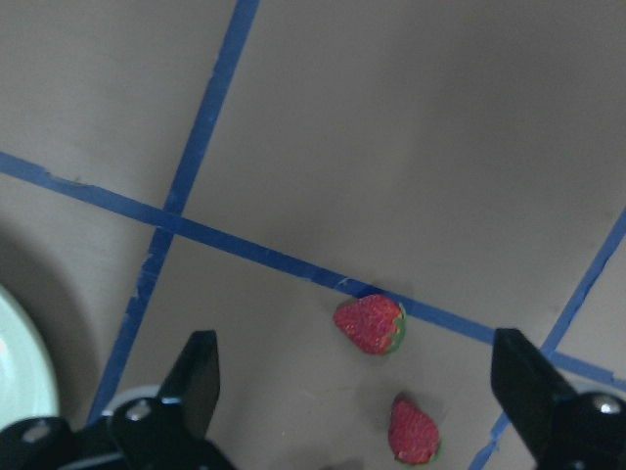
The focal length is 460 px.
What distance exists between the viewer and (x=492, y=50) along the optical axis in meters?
0.230

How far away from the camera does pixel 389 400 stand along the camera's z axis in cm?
28.1

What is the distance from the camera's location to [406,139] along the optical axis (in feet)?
0.779

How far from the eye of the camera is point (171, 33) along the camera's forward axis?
0.698ft

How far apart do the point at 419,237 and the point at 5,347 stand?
0.225m

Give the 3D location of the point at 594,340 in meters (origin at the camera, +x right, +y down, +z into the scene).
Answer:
(0.171, 0.067, 0.285)

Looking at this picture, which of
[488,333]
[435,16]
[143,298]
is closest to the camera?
[435,16]

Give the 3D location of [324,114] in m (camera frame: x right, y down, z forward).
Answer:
(0.002, -0.060, 0.230)

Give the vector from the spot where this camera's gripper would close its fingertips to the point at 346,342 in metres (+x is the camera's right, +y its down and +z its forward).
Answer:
(0.004, 0.025, 0.108)

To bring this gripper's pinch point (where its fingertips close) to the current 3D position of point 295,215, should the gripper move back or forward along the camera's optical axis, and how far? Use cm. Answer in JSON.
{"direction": "forward", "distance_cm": 8.4}

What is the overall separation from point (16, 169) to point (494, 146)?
0.242 m

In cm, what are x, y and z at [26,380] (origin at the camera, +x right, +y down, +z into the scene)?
(-15.3, 7.6, 23.7)

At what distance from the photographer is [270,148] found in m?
0.232

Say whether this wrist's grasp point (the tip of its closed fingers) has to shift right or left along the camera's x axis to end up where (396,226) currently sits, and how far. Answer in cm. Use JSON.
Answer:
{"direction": "right", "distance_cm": 3.0}

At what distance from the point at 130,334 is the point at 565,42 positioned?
27.6cm

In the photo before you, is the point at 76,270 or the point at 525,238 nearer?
the point at 76,270

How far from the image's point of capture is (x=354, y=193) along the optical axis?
0.243 meters

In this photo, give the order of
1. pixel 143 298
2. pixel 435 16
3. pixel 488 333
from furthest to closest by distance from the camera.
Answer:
pixel 488 333 > pixel 143 298 > pixel 435 16

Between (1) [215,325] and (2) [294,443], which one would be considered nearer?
(1) [215,325]

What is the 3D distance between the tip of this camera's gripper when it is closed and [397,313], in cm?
8.8

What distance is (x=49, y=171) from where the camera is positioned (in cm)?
22.4

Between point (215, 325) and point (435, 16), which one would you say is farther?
point (215, 325)

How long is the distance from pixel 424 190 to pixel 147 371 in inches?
7.26

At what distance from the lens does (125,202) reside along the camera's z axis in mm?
231

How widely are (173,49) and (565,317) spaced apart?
0.266m

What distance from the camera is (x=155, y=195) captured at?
0.761 feet

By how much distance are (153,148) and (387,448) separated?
22.9cm
